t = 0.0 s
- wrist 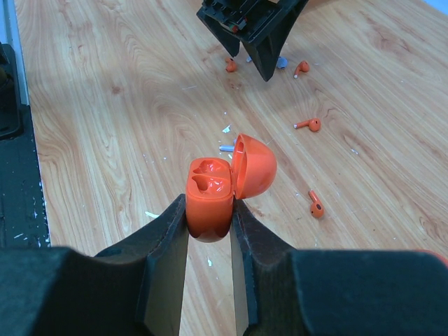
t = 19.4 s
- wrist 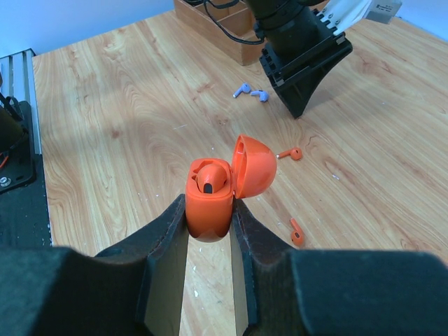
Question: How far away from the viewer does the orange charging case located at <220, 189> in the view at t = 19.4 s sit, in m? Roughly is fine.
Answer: 0.11 meters

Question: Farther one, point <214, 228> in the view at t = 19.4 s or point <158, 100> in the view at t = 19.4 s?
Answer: point <158, 100> in the view at t = 19.4 s

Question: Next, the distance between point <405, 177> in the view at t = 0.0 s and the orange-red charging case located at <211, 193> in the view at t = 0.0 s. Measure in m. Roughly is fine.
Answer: 0.30 meters

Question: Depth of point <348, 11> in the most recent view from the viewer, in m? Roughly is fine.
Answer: 0.30 meters

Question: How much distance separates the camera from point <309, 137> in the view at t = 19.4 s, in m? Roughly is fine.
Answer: 0.39 meters

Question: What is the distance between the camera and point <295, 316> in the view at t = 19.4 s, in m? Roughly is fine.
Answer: 0.04 meters

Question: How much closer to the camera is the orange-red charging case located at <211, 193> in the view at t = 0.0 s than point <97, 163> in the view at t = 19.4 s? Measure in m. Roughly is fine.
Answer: 0.29 meters

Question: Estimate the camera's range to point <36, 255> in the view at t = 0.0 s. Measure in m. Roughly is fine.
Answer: 0.03 meters

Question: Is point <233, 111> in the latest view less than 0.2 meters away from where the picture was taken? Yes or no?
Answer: no

